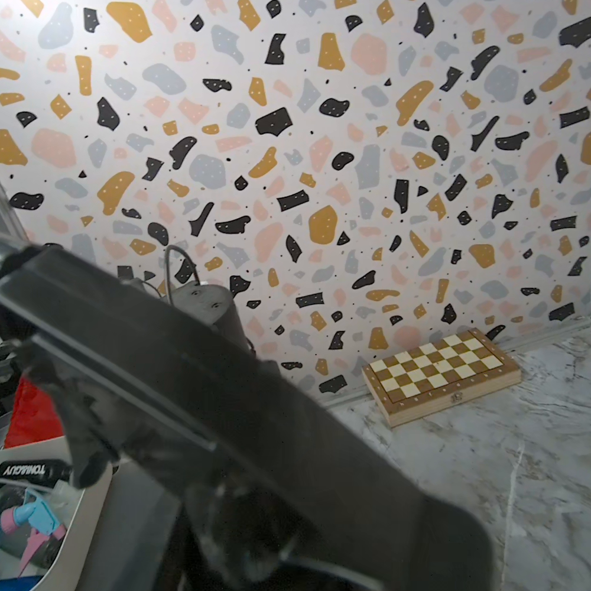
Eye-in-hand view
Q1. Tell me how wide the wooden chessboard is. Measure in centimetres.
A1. roughly 11.6 cm

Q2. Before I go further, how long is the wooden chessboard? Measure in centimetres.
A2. roughly 24.6 cm

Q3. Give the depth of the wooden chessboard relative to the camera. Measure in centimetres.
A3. roughly 70.6 cm

